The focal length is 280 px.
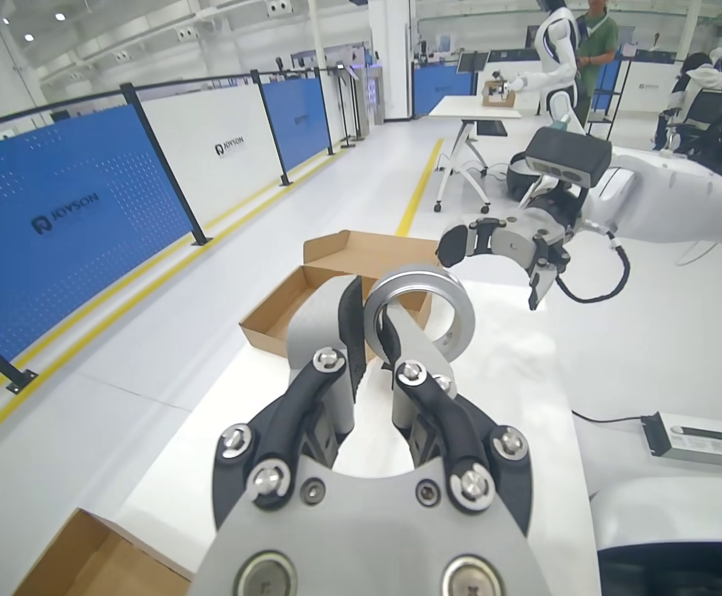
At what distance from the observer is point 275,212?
283.2 centimetres

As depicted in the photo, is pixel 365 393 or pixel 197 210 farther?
pixel 197 210

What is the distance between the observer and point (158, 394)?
4.170ft

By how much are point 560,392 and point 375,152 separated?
173.47 inches

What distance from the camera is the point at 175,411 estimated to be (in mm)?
1188

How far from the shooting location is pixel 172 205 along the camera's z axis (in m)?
2.065

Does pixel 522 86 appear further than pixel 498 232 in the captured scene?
Yes

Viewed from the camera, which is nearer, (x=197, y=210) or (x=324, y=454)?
(x=324, y=454)

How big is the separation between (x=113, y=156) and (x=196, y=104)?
2.985 ft

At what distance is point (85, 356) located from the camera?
1556mm

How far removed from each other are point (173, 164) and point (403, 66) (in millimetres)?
4613

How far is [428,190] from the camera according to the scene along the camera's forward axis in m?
2.809

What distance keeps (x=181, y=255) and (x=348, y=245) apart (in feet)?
6.683

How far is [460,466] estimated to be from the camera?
2.44 inches

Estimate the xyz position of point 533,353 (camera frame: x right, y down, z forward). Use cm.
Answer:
(30.7, 9.9, 48.2)

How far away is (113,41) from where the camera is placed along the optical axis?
3455 mm

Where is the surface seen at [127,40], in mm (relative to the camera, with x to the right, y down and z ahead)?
(-3352, -3676, 3558)
